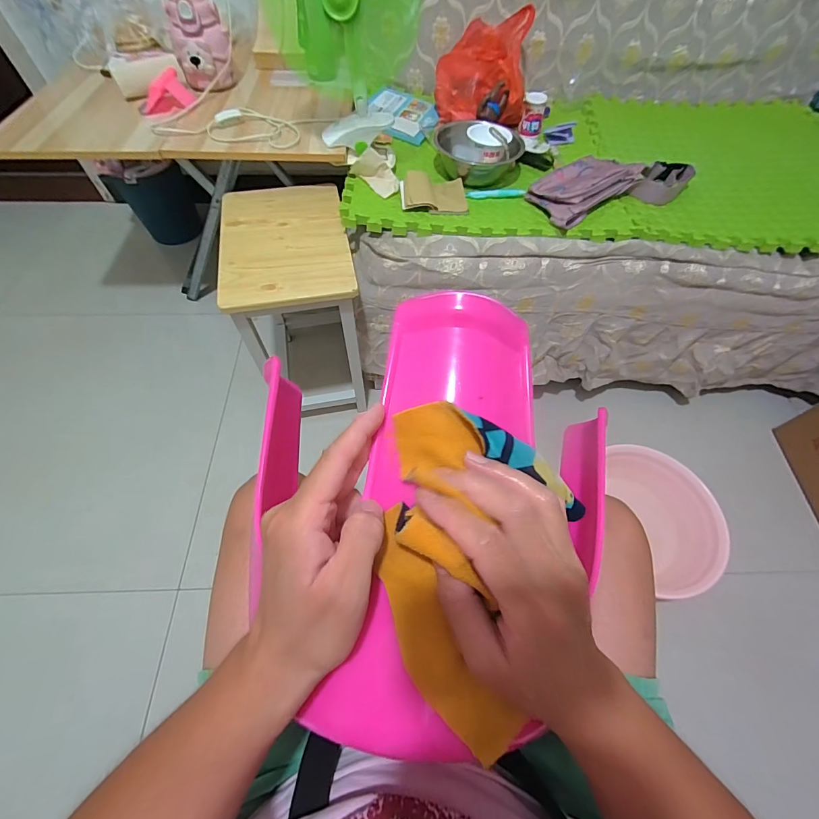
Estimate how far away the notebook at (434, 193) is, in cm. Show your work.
Edges: (400, 190), (466, 195)
Physical span ~ 13.3 cm
Span in pixels = sqrt((466 - 400)**2 + (195 - 190)**2) = 66 px
Focal length ~ 380 px
Distance = focal length * physical span / span in pixels = 380 * 13.3 / 66 = 76.6 cm
